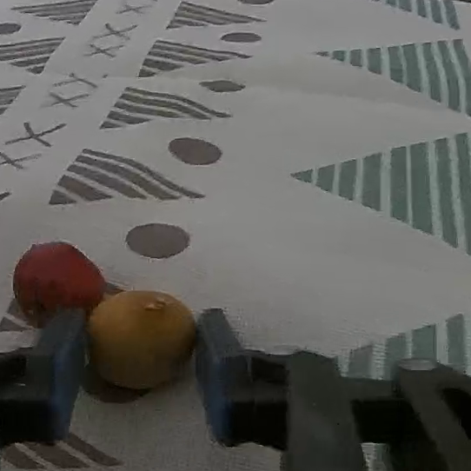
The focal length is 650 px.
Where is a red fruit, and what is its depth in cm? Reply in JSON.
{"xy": [56, 275], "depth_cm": 17.2}
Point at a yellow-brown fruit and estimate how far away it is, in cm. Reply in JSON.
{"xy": [140, 338], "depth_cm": 14.9}
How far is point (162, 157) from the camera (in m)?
0.228
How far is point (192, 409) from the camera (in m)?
0.154
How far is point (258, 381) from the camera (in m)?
0.100
